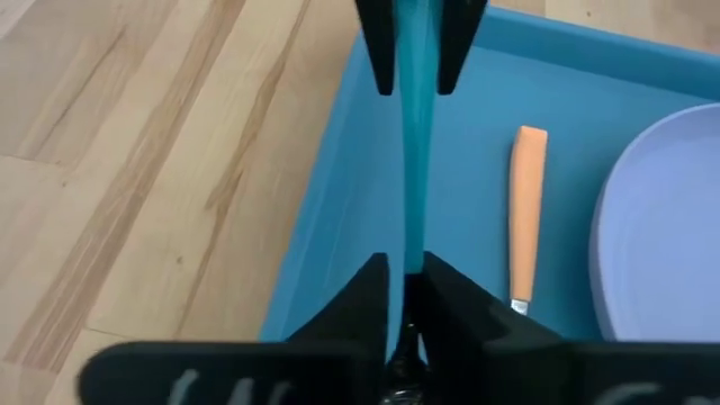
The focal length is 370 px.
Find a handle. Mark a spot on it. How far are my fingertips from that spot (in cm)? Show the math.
Where the fingertips would meet: at (396, 266), depth ≈ 10.9 cm
Handle: at (531, 142), depth ≈ 21.4 cm
Ahead = object depth - fingertip depth = 21.4 - 10.9 = 10.5 cm
Right of the fingertips ≈ 9.0 cm
Down from the fingertips ≈ -5.5 cm
Total distance = √(ahead² + right² + down²) = √(10.5² + 9.0² + (-5.5)²) = 14.9 cm
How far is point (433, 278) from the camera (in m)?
0.085
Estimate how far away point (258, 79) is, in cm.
23.6
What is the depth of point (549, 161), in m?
0.225
